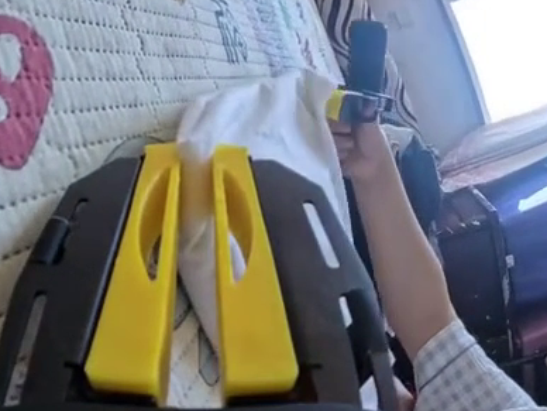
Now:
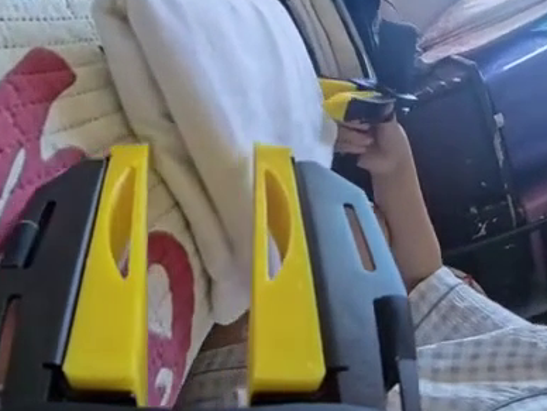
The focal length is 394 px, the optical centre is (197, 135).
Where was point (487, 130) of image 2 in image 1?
[497, 269]
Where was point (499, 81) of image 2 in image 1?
[515, 224]
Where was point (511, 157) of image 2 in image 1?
[516, 295]
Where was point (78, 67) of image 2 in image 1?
out of view
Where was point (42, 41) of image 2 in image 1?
out of view
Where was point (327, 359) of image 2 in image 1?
on the gripper
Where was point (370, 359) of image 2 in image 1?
on the gripper
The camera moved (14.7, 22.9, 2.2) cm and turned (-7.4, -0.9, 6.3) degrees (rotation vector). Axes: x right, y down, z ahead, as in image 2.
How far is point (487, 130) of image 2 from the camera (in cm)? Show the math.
Same point in image 1: (497, 269)
Lens distortion: too large to triangulate
Estimated depth ≈ 110.6 cm
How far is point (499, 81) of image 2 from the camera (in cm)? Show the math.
Same point in image 1: (515, 224)
Lens distortion: too large to triangulate
Estimated depth ≈ 112.1 cm
